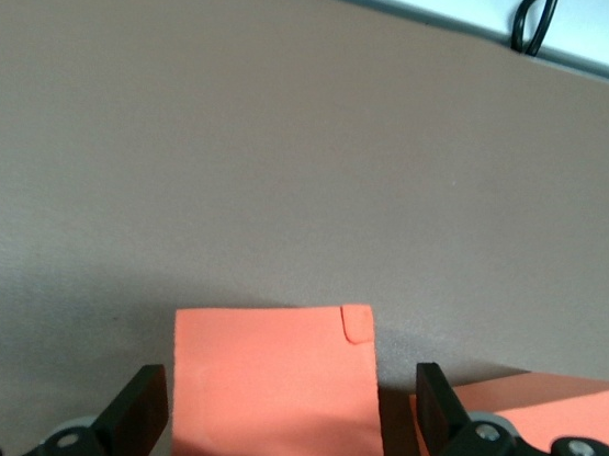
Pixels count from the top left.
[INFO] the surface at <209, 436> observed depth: 122 millimeters
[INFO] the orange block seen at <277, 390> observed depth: 126 millimeters
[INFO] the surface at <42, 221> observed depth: 197 millimeters
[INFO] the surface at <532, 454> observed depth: 102 millimeters
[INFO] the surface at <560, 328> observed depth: 200 millimeters
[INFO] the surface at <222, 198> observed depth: 205 millimeters
